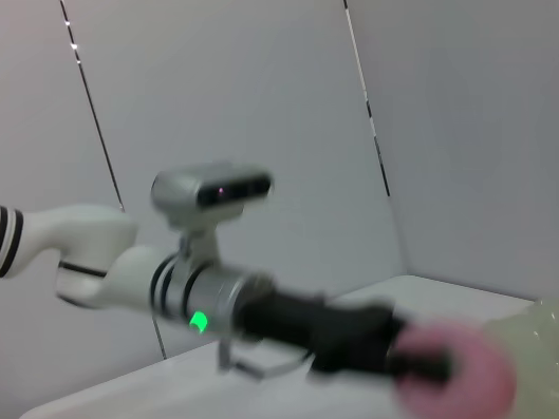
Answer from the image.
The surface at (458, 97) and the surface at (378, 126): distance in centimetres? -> roughly 20.4cm
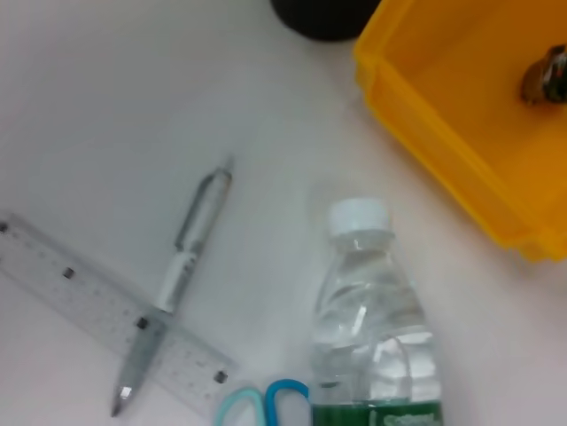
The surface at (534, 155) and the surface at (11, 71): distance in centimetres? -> roughly 31.2cm
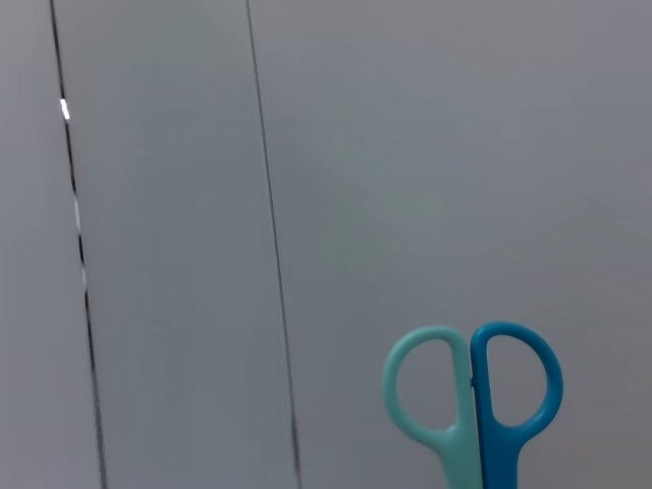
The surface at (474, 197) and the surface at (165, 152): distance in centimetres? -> roughly 37.7cm
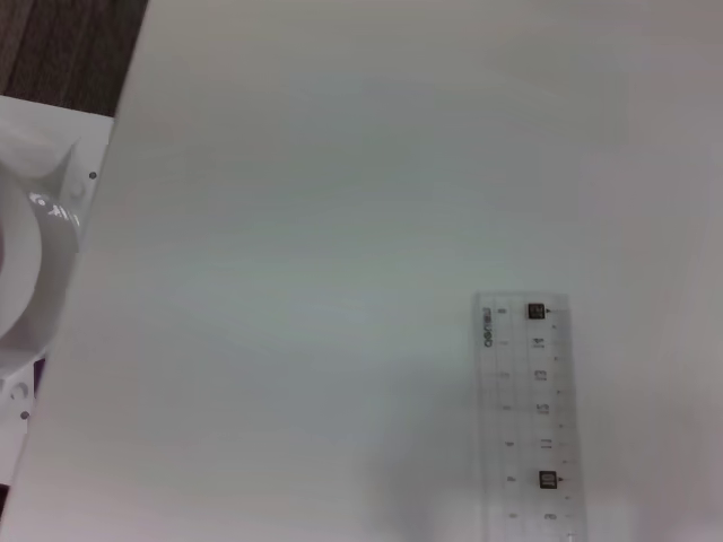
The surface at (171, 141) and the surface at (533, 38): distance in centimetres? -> roughly 12.4cm
